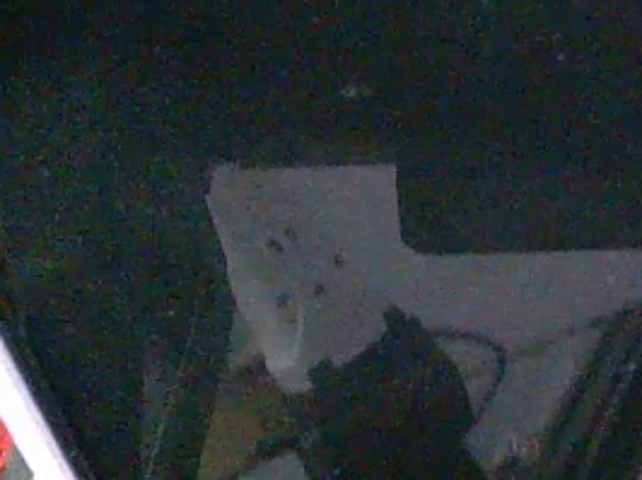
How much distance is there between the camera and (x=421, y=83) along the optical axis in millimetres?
67

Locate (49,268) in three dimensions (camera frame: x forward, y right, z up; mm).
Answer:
(77, -21, -2)

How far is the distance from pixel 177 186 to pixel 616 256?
0.034 m

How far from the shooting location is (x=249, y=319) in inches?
3.14

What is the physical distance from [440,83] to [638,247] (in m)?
0.021

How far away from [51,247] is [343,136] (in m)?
0.024

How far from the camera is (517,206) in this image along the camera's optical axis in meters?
0.071

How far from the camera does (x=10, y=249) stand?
7.7 cm

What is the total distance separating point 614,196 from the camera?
70mm

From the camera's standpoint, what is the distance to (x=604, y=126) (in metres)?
0.067

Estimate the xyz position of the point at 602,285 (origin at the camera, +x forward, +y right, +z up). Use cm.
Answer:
(7.4, 2.3, -0.4)

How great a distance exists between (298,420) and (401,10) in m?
0.038

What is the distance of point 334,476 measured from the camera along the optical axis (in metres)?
0.087

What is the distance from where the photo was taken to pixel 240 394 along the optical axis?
8.3cm

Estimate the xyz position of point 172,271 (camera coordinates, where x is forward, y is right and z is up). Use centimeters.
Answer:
(7.7, -1.1, -0.3)

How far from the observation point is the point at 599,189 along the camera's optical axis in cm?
7.0

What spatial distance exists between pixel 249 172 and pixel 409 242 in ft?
0.044
